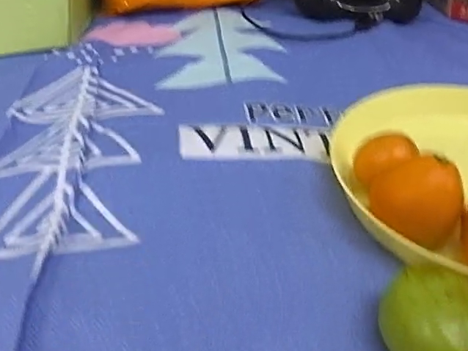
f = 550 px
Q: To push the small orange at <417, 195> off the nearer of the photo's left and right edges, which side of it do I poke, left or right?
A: Left
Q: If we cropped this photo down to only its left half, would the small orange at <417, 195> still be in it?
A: No
